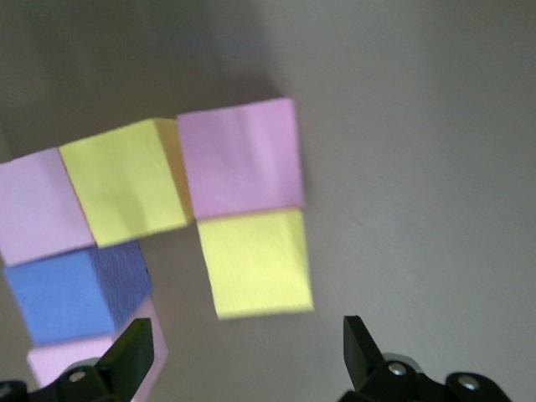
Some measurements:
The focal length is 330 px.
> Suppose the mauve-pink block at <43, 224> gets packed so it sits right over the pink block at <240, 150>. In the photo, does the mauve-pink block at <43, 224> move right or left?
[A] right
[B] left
A
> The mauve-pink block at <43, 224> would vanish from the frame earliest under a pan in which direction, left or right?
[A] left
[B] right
B
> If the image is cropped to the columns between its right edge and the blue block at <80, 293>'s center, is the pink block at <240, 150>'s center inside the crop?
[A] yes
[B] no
A
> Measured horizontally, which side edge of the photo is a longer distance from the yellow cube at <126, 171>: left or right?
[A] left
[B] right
B
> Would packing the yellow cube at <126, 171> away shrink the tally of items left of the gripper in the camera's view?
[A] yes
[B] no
A
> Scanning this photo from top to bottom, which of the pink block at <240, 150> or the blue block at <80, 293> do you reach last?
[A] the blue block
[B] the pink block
A
